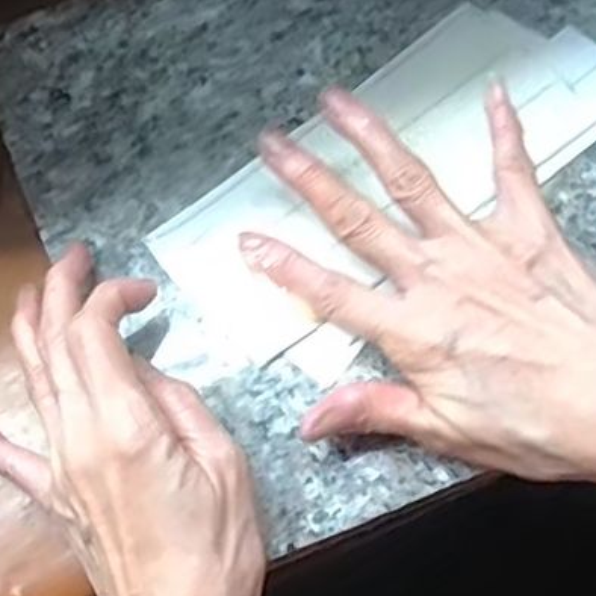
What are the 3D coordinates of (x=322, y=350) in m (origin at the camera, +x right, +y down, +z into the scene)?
(0.010, 0.021, 0.351)

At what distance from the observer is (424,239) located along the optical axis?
1.101 feet

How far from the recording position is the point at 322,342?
0.352 meters

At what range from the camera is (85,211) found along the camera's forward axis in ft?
1.225

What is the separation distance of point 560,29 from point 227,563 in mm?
270

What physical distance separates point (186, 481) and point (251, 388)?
0.066 m

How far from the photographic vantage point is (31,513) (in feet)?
1.118

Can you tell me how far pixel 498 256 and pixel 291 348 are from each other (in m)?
0.085

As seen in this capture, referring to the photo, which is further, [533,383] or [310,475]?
[310,475]

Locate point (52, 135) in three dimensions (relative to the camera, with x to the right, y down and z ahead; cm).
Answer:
(-10.6, -6.8, 38.6)

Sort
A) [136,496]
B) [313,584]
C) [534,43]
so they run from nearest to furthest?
1. [136,496]
2. [534,43]
3. [313,584]

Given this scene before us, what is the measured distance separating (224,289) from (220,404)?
48 mm

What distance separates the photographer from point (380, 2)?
1.360 ft

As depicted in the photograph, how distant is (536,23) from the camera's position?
0.409 metres

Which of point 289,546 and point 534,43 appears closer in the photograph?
point 289,546

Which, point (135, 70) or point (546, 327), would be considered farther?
point (135, 70)

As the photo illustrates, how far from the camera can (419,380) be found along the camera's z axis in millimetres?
325

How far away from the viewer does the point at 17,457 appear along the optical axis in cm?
33.2

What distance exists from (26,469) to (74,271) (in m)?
0.078

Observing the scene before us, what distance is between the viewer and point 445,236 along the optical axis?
13.09 inches

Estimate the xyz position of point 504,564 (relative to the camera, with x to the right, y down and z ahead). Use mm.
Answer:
(131, 169, 550)

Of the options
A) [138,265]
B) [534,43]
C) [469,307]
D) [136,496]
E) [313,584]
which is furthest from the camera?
[313,584]
